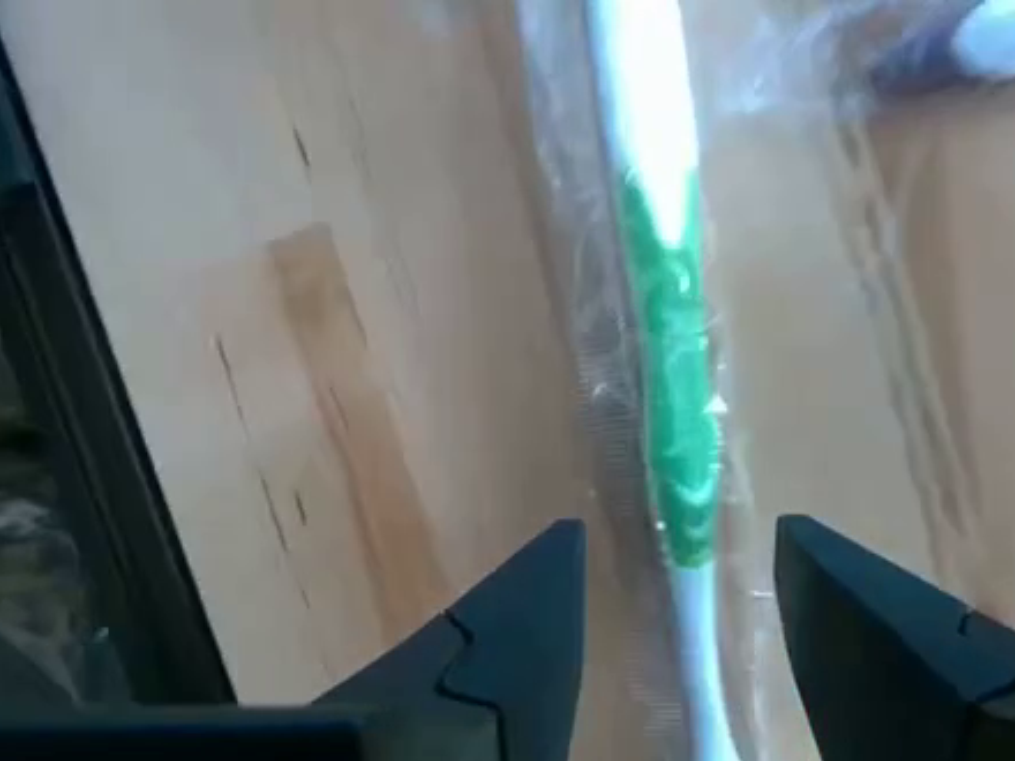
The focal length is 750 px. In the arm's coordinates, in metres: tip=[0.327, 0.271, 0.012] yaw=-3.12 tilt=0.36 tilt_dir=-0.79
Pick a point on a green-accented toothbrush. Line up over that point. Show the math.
Green-accented toothbrush: pixel (663, 395)
Where the gripper would land: (694, 541)
Gap right in the picture ≈ -0.005 m
Gap up in the picture ≈ 0.021 m
Picture right, in the arm's axes = (cos(yaw), sin(yaw)) = (cos(-3.12), sin(-3.12)) = (-1.000, -0.022)
Picture up, in the arm's axes = (-sin(yaw), cos(yaw)) = (0.022, -1.000)
Move = gap right × picture right + gap up × picture up = -0.005 × (-1.000, -0.022) + 0.021 × (0.022, -1.000) = (0.005, -0.021) m
New position = tip + move = (0.327, 0.271) + (0.005, -0.021) = (0.332, 0.250) m
Length of the move = √(0.005² + (-0.021)²) = 0.022 m
Lined up before moving (within 0.02 m)? 0.022 ≥ 0.02, so no
